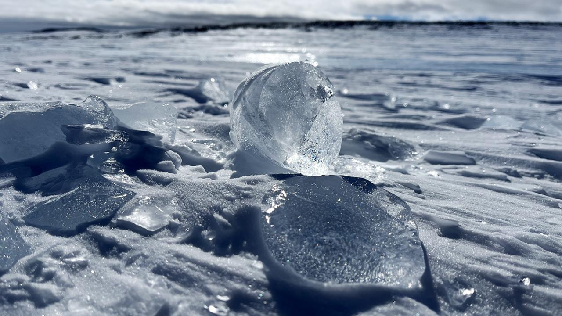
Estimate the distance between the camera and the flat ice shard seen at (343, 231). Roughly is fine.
18 inches.
